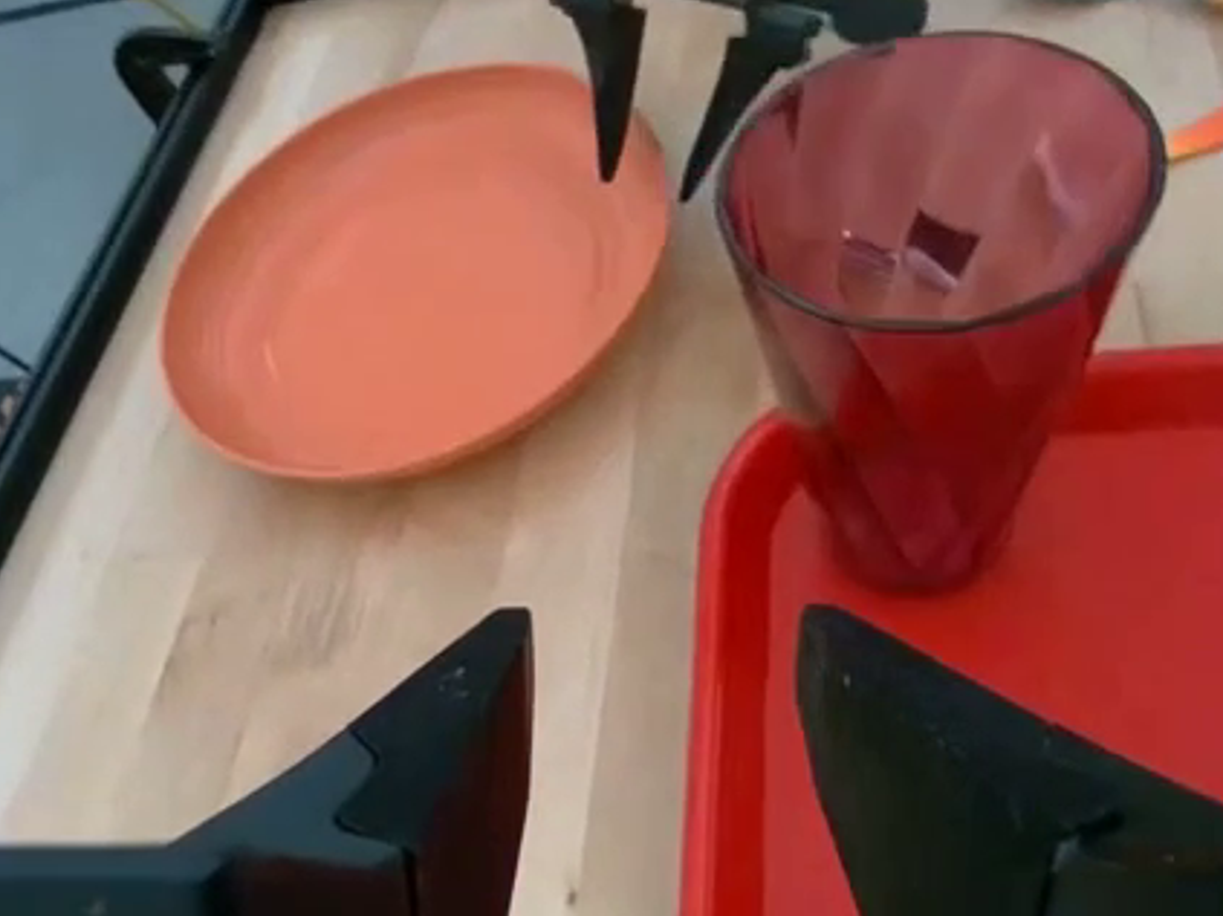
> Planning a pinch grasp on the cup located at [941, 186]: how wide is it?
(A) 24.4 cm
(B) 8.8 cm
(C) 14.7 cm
(B)
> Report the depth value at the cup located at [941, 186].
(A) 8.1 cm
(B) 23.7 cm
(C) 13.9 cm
(B)
